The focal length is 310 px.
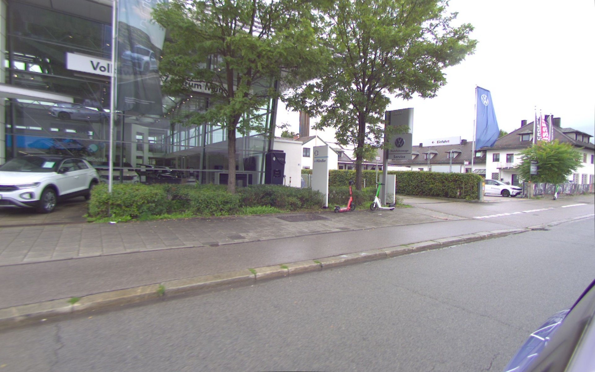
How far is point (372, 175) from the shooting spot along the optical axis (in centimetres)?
2570

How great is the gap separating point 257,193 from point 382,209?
5.35m

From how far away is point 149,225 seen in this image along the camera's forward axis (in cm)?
777

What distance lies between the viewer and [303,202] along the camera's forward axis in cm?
1243

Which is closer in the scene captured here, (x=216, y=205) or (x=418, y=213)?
(x=216, y=205)

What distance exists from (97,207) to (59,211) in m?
1.68

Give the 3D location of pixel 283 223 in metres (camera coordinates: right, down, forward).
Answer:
(-0.31, 1.14, 8.92)

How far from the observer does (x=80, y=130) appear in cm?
3300

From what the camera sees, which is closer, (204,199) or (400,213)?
(204,199)

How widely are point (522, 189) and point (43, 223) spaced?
1220 inches

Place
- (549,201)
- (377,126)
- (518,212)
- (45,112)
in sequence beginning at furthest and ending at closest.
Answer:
1. (45,112)
2. (549,201)
3. (518,212)
4. (377,126)

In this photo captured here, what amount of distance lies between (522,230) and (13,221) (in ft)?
47.6

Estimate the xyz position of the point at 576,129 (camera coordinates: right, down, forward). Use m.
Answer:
(41.50, -7.48, 45.11)

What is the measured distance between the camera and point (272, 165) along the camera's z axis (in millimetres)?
15741

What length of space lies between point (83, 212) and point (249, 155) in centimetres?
1170

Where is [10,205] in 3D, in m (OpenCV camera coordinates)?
(-7.06, 0.55, 7.68)

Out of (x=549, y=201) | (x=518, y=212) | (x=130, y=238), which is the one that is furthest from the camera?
(x=549, y=201)

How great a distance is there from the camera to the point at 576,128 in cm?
4526

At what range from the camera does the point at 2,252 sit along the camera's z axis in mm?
5109

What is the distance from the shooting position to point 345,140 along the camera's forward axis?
1394 centimetres

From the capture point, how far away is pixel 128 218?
324 inches

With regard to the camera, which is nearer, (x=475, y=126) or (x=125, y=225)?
(x=125, y=225)

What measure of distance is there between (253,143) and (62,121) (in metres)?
26.8
